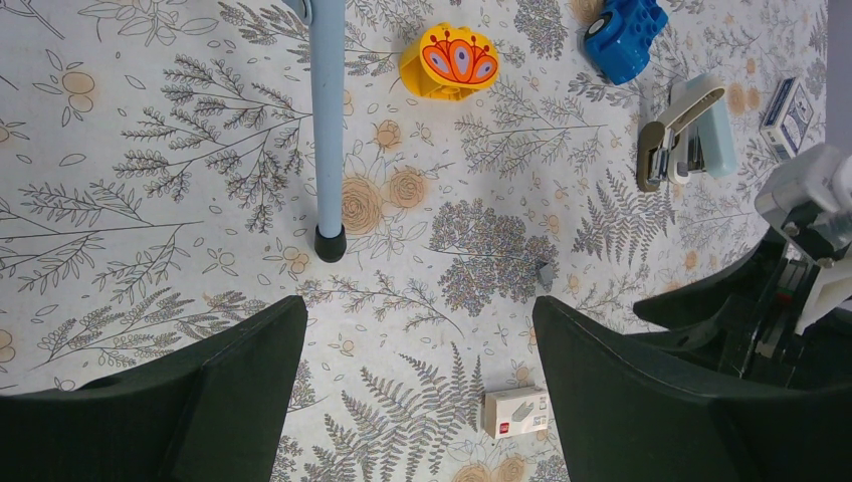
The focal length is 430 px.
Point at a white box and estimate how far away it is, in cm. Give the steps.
Pixel: (515, 407)
Edge pixels: (513, 390), (519, 434)
Size in the image = √((519 − 513)² + (434 − 390)²) = 44 px
True size ≈ 3.5 cm
Depth = focal length × true size ÷ size in the image = 430 × 3.5 ÷ 44 = 34.2 cm
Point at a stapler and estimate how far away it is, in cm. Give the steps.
Pixel: (687, 140)
Edge pixels: (673, 85), (688, 180)
Size in the image = √((688 − 673)² + (180 − 85)²) = 96 px
True size ≈ 10.2 cm
Depth = focal length × true size ÷ size in the image = 430 × 10.2 ÷ 96 = 45.7 cm
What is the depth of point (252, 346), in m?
0.101
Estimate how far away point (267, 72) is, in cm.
26.0
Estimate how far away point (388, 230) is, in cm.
30.1
